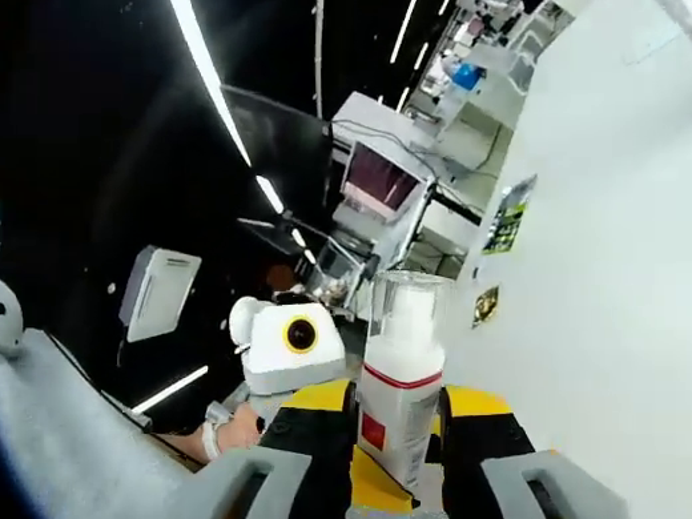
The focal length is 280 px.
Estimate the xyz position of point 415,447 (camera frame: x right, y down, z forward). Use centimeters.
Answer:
(2.7, 8.4, 10.1)

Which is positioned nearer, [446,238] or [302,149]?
[302,149]

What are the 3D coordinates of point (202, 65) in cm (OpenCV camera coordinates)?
(-103.6, -126.4, 137.9)

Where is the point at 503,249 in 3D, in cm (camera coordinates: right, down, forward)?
(26.4, -1.7, 42.0)

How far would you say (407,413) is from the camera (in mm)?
95

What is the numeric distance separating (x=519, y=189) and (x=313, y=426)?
21.14 inches

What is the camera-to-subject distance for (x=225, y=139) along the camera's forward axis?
2.612 meters

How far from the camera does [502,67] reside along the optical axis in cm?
145.2

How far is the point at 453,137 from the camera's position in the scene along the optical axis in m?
3.136

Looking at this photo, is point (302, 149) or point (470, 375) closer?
point (470, 375)

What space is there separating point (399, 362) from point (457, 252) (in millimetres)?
2045

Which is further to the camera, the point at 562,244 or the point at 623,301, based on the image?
the point at 562,244

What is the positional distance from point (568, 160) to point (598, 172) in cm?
9.2

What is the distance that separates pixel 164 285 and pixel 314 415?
301.1cm

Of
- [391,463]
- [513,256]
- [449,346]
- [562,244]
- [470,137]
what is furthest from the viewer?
[470,137]

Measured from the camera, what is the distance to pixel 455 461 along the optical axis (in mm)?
59

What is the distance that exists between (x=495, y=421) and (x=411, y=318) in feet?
0.152

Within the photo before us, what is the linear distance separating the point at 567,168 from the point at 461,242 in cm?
165.8

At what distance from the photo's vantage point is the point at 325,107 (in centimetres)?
413.9

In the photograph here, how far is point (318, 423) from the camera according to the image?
0.076 m

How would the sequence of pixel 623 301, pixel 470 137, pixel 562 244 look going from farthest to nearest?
1. pixel 470 137
2. pixel 562 244
3. pixel 623 301

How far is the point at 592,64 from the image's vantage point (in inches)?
11.38

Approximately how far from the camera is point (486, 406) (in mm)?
78
